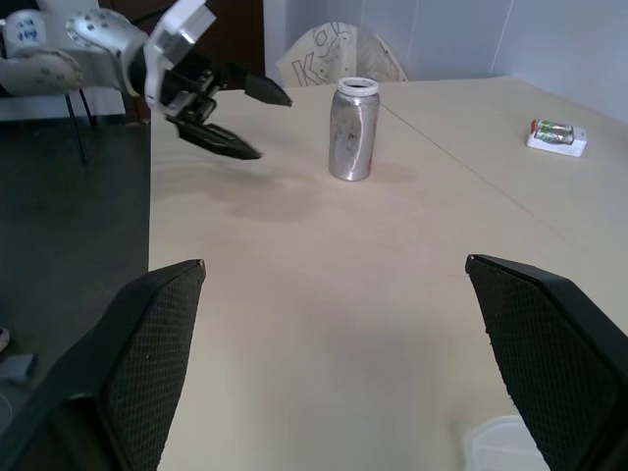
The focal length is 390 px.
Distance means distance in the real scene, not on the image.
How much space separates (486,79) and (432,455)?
0.814 metres

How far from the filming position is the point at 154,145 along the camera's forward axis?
498 mm

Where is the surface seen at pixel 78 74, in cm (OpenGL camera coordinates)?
(-20.3, 14.3, -33.6)

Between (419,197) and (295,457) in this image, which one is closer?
(295,457)

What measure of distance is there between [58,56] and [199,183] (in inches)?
6.73

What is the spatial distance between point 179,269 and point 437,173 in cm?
44.0

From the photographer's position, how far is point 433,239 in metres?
0.371

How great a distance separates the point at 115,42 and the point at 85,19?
0.099 feet

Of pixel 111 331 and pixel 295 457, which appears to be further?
pixel 295 457

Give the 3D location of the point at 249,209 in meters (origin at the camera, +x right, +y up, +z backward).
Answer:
(-0.061, 0.027, -0.401)

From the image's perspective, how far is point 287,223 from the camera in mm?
385

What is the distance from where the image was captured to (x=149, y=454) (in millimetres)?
67

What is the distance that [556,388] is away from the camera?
0.220ft

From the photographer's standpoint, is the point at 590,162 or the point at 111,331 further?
the point at 590,162

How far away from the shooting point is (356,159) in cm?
43.4

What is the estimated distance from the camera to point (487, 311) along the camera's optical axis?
0.093 m

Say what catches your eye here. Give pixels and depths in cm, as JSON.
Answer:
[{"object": "jar", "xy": [353, 130], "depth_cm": 41.1}]

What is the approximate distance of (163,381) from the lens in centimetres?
7.3
